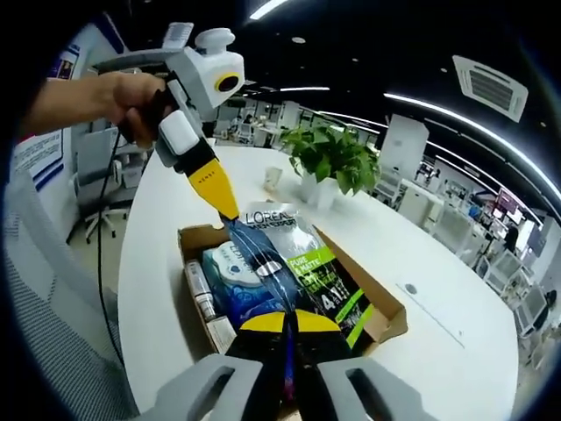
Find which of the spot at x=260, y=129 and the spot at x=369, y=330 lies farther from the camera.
spot at x=260, y=129
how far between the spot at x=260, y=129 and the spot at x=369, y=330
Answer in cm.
624
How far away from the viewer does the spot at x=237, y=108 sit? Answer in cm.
555
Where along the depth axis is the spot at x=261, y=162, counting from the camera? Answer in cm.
113
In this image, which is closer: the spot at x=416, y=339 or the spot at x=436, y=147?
spot at x=416, y=339
